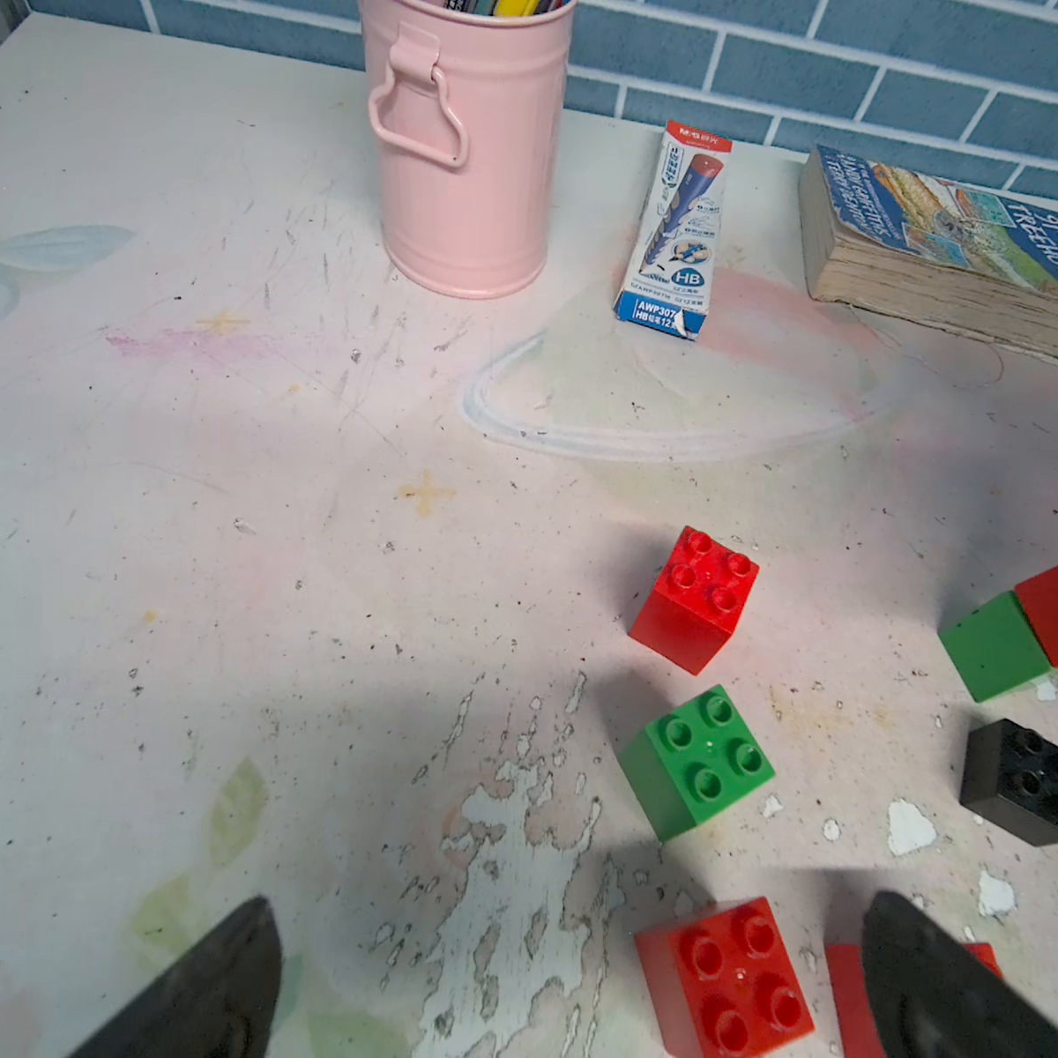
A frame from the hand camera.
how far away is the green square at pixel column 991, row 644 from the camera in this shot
24.3 cm
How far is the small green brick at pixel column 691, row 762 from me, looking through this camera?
18.7 cm
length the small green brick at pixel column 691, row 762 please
4.5 cm
